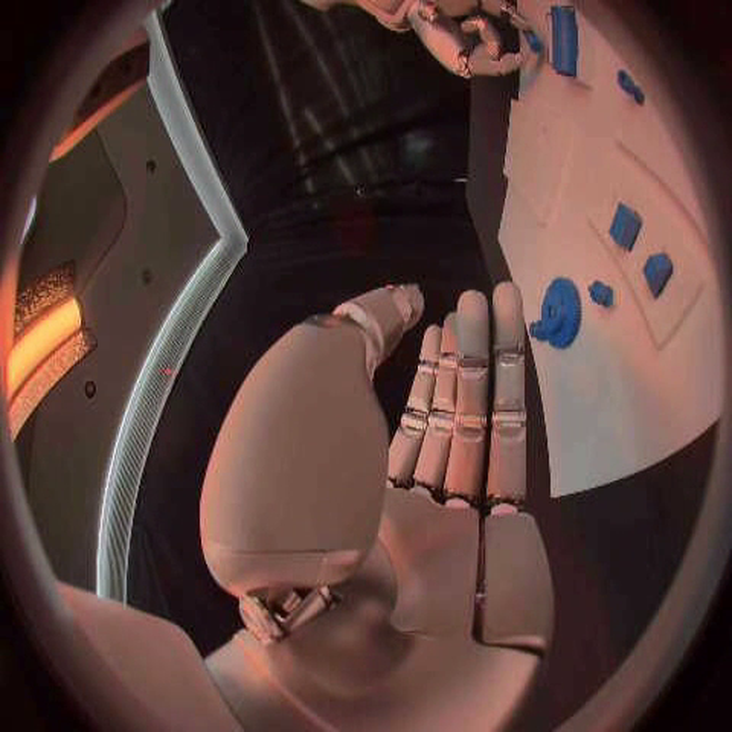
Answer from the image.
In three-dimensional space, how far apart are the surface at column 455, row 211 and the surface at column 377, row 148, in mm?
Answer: 577 millimetres
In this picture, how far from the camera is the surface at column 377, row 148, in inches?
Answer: 40.1 inches
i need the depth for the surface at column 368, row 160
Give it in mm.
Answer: 1083 millimetres
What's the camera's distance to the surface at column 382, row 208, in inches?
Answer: 48.9 inches
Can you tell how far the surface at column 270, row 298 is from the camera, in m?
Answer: 1.209 metres
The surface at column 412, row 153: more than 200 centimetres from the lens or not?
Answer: No
